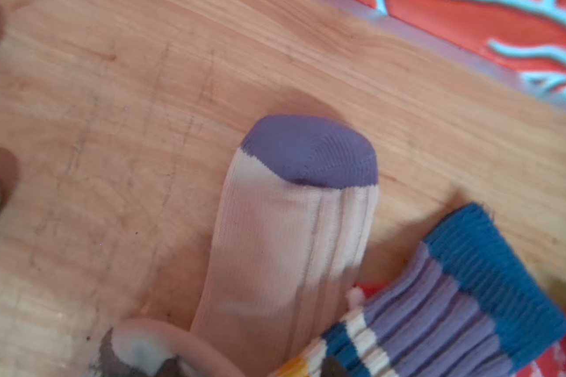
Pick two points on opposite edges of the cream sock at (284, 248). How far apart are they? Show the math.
Physical size ~ 7.4 cm
Edge pixels: (214, 231), (358, 267)
Apparent size = sqrt((358 - 214)**2 + (267 - 231)**2) = 148 px
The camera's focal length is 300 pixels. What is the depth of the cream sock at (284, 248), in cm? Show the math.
Distance from the camera = focal length * physical size / apparent size = 300 * 7.4 / 148 = 15.0 cm
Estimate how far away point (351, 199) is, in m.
0.153
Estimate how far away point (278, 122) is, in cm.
15.7
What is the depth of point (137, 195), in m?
0.149
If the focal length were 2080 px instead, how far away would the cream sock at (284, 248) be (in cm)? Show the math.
Distance from the camera = focal length * physical size / apparent size = 2080 * 7.4 / 148 = 104.0 cm
